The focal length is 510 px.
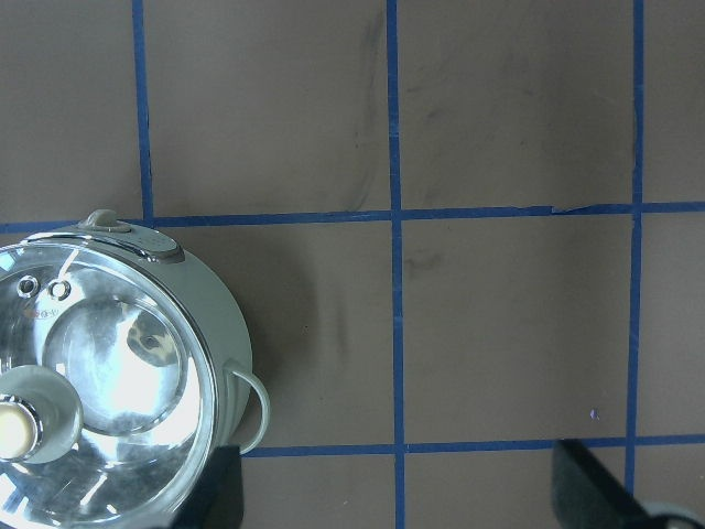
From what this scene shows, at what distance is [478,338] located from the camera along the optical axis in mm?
507

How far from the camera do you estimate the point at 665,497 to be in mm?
524

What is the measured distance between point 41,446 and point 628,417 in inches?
20.27

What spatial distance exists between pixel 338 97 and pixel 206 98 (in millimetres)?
126

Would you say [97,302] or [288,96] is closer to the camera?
[97,302]

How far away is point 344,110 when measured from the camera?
487 millimetres

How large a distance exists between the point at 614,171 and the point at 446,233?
0.565 feet

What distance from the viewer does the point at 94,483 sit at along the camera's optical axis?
41.8cm

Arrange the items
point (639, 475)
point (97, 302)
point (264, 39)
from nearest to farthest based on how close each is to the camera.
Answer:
point (97, 302), point (264, 39), point (639, 475)

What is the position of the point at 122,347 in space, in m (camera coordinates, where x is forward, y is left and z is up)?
(0.451, 0.210, -0.077)

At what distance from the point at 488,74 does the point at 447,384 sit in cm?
30.4

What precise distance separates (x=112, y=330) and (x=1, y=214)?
0.583ft

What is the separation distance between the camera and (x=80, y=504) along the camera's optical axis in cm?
40.5

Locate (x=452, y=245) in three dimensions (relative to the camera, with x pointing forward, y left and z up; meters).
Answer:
(0.499, -0.091, 0.016)

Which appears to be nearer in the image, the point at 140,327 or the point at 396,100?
the point at 140,327

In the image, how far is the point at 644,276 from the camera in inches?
19.76

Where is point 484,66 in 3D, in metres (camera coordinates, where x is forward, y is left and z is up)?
(0.483, -0.118, 0.184)

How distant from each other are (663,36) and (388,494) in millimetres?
523

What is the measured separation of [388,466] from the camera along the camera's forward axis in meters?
0.52

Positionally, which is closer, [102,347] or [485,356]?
[102,347]

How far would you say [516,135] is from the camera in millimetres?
489

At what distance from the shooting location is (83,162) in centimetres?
49.1

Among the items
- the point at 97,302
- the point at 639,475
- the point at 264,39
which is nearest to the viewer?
the point at 97,302
